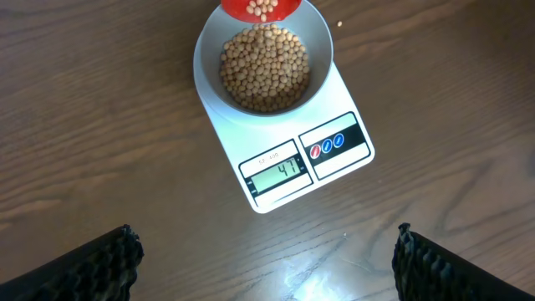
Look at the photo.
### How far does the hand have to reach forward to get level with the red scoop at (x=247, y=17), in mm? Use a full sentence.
For the fingertips to be even with the red scoop at (x=247, y=17), the arm must advance 167 mm.

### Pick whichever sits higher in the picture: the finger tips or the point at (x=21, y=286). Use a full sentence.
The finger tips are higher in the picture.

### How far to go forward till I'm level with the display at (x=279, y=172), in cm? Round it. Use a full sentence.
Along the tool axis, the display at (x=279, y=172) sits beyond the tool tip by 19 cm.

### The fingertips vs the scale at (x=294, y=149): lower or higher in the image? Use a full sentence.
In the image, the fingertips appear lower than the scale at (x=294, y=149).

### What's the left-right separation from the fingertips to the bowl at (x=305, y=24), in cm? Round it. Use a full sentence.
Relative to the jaws, the side-to-side position of the bowl at (x=305, y=24) is 4 cm to the right.

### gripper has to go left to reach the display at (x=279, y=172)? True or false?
false

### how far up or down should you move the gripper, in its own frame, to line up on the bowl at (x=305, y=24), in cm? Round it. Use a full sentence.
In the gripper frame, the vertical correction needed to align with the bowl at (x=305, y=24) is 7 cm up.

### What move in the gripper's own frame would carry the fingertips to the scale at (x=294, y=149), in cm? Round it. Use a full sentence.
In the end effector's own frame, reaching the scale at (x=294, y=149) takes a move of 3 cm to the right, 6 cm down and 20 cm forward.

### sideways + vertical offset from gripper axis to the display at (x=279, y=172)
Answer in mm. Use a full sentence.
In the gripper's own frame, pointing the fingers straight at the display at (x=279, y=172) calls for a shift of 12 mm to the right and 81 mm down.

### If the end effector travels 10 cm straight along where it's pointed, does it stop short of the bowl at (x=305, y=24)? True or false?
true

